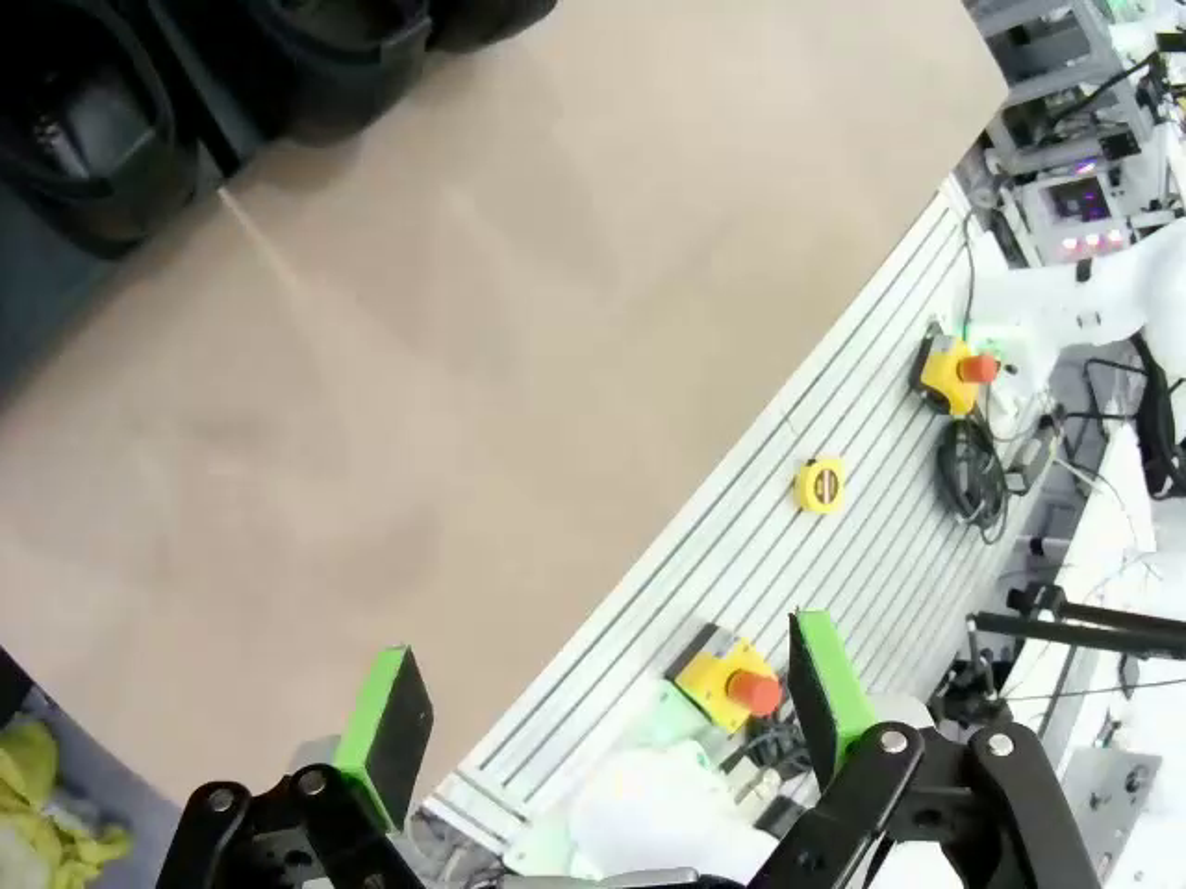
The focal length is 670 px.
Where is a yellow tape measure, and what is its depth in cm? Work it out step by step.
Location: (821, 476)
Opposite edges: (818, 460), (818, 512)
Size in pixels = 512 − 460 = 52 px
Actual size ≈ 5.7 cm
Depth = focal length × actual size / size in pixels = 670 × 5.7 / 52 = 73.4 cm
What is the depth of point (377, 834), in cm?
8.5
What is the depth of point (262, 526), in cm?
34.9
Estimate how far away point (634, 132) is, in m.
0.454
